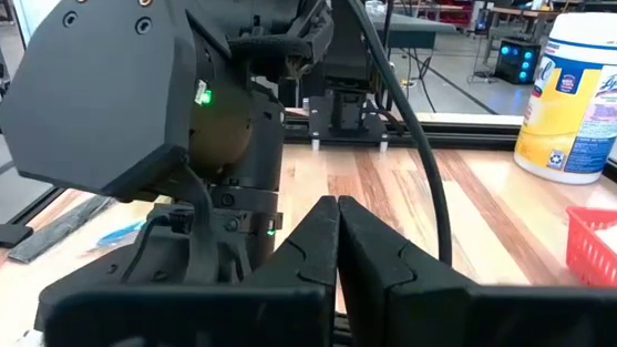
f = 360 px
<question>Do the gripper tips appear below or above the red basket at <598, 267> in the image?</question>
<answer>In the image, the gripper tips are above the red basket at <598, 267>.</answer>
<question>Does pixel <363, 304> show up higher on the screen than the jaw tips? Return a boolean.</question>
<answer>False.</answer>
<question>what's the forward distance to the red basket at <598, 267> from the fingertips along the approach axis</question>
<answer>Still 14.6 centimetres.</answer>
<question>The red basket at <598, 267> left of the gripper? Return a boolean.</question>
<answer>false</answer>
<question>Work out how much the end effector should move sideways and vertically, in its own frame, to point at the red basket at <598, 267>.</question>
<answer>Shift 23.3 centimetres to the right and 13.9 centimetres down.</answer>
